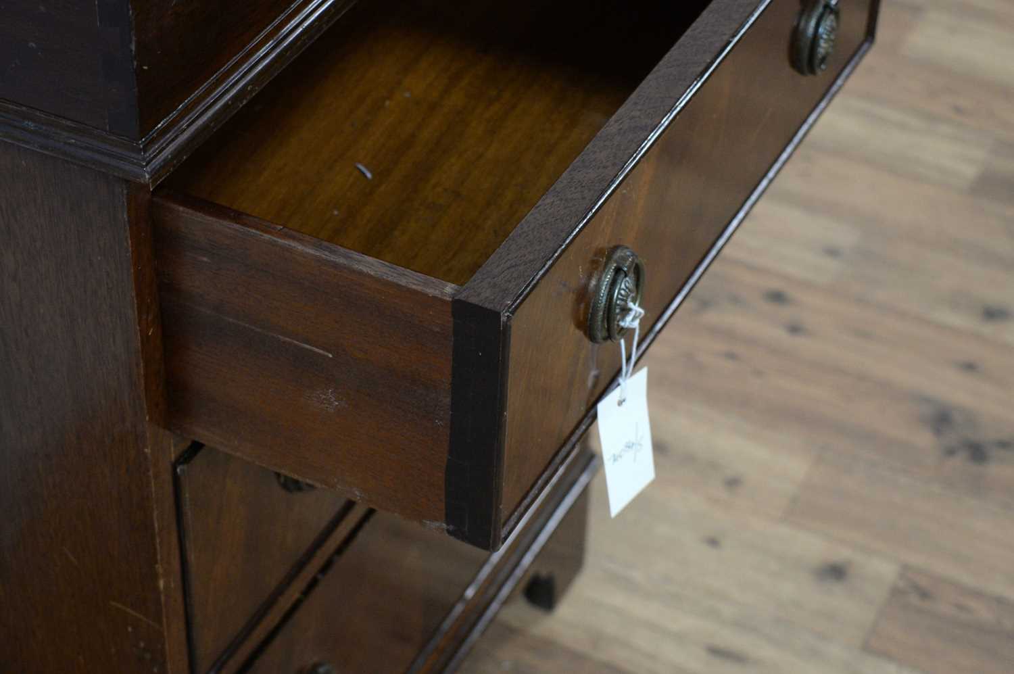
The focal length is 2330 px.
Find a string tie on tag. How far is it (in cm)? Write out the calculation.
Position in the image: (624, 364)
Endpoints: (622, 403), (633, 302)
Size in the image = √((633 − 622)² + (403 − 302)²) = 102 px
True size ≈ 3.6 cm
Depth = focal length × true size / size in the image = 2330 × 3.6 / 102 = 82.2 cm
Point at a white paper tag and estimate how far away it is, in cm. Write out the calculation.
Position in the image: (626, 442)
Endpoints: (614, 516), (631, 377)
Size in the image = √((631 − 614)² + (516 − 377)²) = 140 px
True size ≈ 5.3 cm
Depth = focal length × true size / size in the image = 2330 × 5.3 / 140 = 88.2 cm
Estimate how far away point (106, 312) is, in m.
0.81
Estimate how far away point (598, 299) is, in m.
0.81
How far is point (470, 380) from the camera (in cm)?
75.9
